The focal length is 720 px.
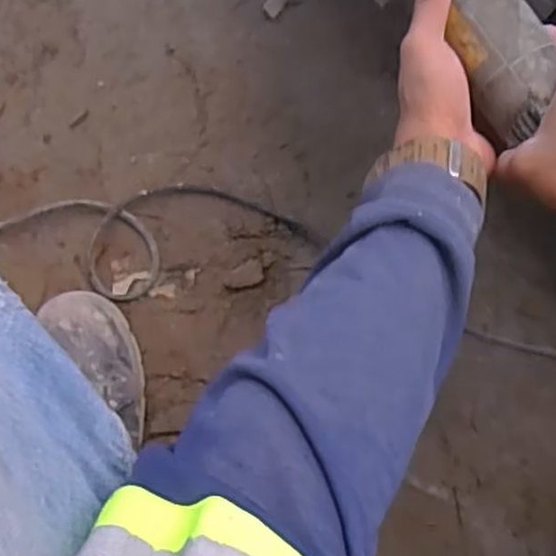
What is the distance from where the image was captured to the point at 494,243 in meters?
0.660

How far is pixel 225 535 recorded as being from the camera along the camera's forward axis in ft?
0.800

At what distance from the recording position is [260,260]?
2.276 ft

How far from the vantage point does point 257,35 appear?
2.347 ft

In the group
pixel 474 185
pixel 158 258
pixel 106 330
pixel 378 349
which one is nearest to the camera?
pixel 378 349

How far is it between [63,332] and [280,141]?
10.64 inches

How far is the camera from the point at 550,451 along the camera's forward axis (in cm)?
62.8

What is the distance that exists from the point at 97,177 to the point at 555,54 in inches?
18.54

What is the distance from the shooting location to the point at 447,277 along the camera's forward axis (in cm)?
35.6

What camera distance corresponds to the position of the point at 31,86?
2.454 ft

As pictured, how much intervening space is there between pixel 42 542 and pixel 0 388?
5.3 centimetres

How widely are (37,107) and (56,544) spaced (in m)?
0.583

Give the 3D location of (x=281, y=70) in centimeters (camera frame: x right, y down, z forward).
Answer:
(0.4, -20.6, 70.8)

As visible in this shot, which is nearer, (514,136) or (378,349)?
(378,349)

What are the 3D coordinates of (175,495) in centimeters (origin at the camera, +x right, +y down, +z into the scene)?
(-3.7, 7.8, 26.5)

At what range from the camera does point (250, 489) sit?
28.0 cm

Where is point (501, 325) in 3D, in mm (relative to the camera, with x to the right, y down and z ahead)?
(207, 43, 652)

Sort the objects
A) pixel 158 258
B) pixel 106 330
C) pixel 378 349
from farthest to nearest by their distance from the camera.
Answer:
pixel 158 258 → pixel 106 330 → pixel 378 349

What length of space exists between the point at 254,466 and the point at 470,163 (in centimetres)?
20.6

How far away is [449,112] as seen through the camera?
39.7cm

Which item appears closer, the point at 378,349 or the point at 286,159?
the point at 378,349

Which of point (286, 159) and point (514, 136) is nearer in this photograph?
point (514, 136)

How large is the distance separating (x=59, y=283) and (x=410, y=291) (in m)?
0.469
